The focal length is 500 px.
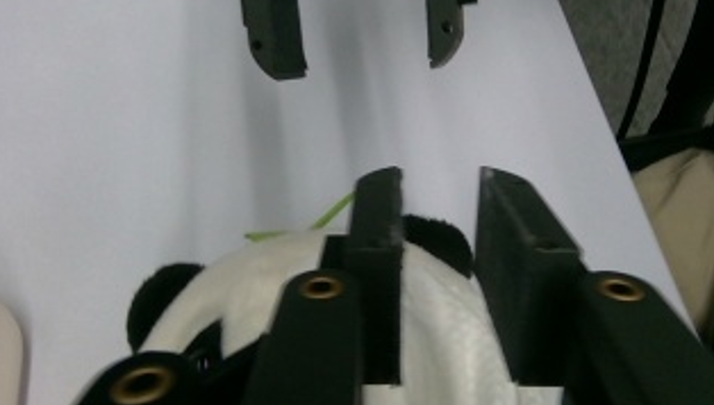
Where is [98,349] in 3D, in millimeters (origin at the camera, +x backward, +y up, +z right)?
(-259, -72, -127)

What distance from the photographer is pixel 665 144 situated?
0.44 metres

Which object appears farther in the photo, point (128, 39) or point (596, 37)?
point (596, 37)

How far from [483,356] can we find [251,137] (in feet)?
0.62

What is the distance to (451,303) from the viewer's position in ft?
0.51

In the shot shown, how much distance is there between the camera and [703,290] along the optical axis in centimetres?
33.9

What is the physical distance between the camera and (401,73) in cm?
29.0

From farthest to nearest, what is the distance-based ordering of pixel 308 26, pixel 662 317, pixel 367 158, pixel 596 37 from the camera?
pixel 596 37
pixel 308 26
pixel 367 158
pixel 662 317

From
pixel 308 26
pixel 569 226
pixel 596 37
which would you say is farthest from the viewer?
pixel 596 37

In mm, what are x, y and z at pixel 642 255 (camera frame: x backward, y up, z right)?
(-240, -27, 144)

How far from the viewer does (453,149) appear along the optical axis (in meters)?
0.27

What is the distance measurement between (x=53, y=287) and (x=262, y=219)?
113 millimetres

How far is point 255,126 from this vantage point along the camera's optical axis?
0.951ft

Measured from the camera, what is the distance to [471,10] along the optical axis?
0.30 meters

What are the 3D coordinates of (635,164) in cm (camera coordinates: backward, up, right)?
(-43.0, 3.4, 25.5)

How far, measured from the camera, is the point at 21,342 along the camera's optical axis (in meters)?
0.26

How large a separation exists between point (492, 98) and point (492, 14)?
60 millimetres

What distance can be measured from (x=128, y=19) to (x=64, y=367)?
0.21 meters

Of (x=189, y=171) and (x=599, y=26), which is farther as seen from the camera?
(x=599, y=26)

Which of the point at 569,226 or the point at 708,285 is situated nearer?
the point at 569,226

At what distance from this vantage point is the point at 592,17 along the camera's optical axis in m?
1.07

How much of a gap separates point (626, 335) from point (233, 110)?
26.8 cm

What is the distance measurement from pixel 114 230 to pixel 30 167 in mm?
70
